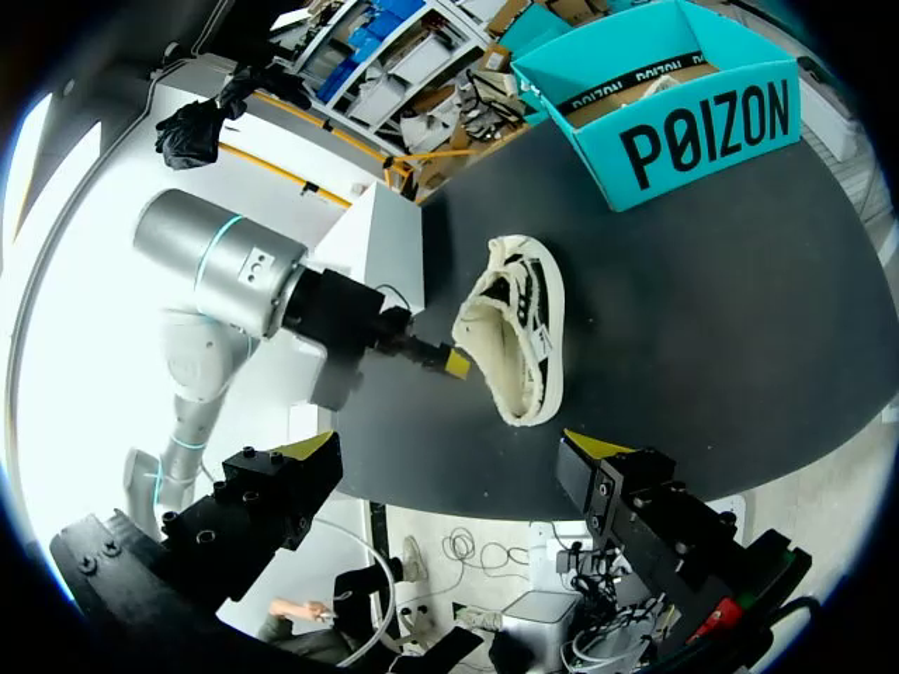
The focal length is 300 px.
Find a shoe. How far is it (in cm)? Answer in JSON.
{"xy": [516, 288], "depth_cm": 33.3}
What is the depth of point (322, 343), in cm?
23.1
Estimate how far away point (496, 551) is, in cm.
106.7
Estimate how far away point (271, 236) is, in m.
0.211
